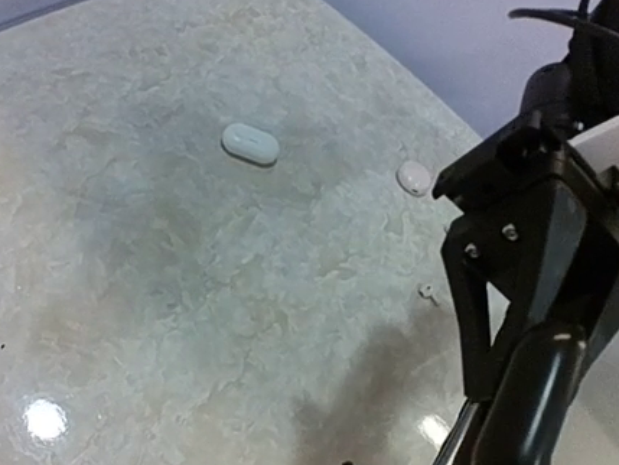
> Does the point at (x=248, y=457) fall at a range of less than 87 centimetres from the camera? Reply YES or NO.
YES
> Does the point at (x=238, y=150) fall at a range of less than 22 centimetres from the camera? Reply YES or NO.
NO
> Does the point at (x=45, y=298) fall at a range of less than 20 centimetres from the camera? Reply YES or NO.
NO
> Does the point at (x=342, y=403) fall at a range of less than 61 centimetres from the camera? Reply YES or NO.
YES
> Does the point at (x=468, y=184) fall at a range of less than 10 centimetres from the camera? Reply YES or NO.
NO
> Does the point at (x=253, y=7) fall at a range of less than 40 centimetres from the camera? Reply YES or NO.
NO
